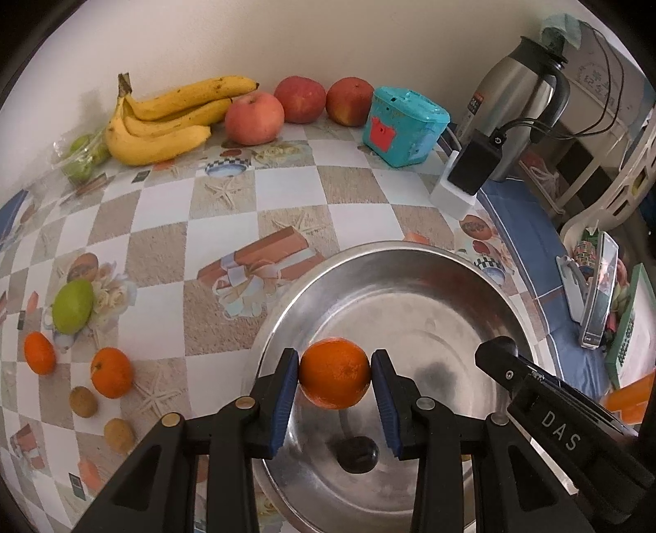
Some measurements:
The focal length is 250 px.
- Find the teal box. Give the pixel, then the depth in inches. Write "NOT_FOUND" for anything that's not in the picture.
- (404, 126), 9.6 inches
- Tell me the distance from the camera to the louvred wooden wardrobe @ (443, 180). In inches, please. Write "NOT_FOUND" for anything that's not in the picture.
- NOT_FOUND
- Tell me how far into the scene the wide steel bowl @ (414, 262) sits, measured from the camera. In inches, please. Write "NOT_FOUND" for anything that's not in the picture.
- Depth: 7.6 inches.
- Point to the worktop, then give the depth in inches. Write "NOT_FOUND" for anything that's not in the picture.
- (262, 196), 9.3 inches
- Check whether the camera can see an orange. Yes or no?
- Yes.
